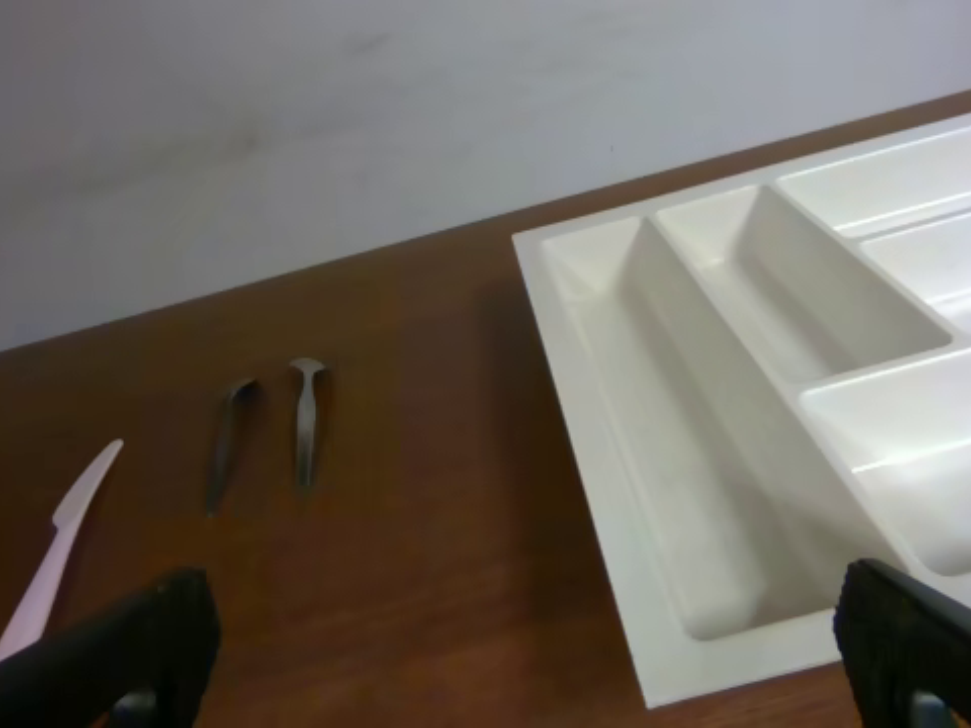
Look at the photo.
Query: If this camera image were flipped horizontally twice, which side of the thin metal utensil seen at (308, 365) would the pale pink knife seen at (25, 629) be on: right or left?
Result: Left
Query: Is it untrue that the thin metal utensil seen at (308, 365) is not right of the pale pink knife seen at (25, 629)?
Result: Yes
